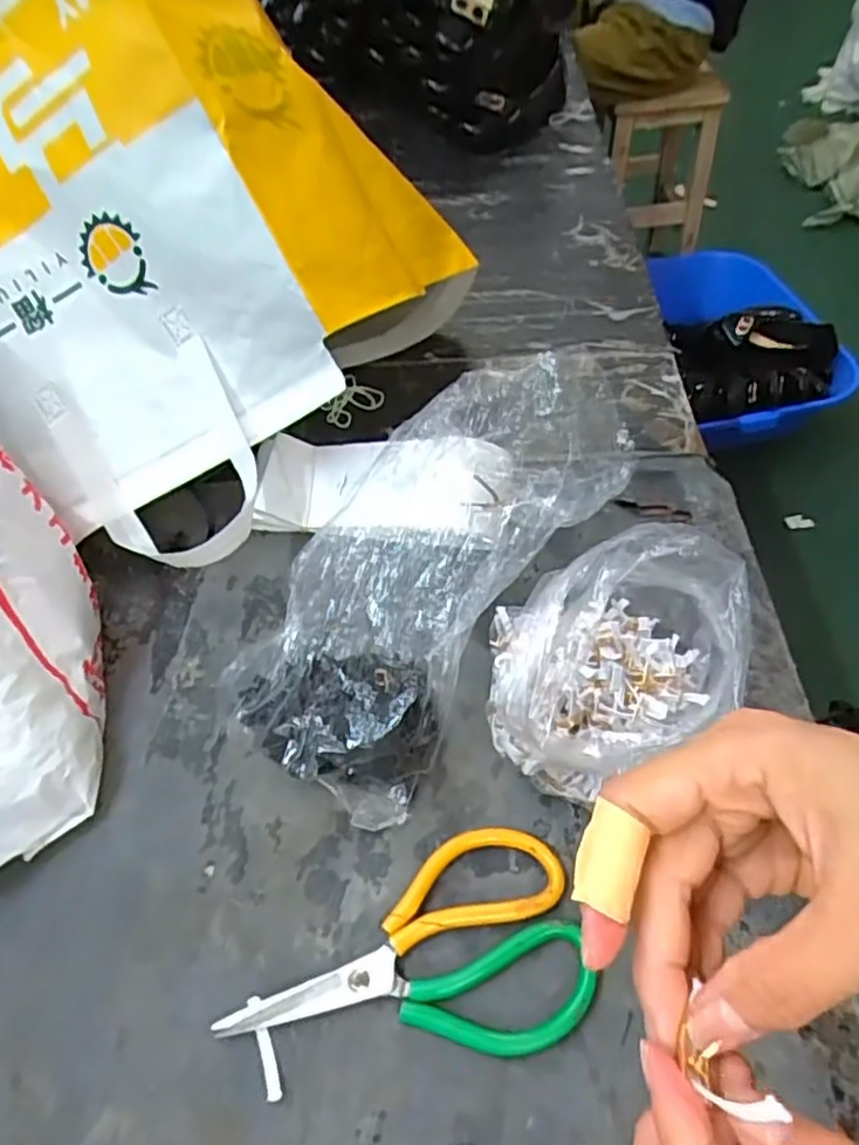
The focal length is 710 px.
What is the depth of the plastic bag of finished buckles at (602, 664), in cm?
40.8
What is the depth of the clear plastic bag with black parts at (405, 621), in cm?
45.6
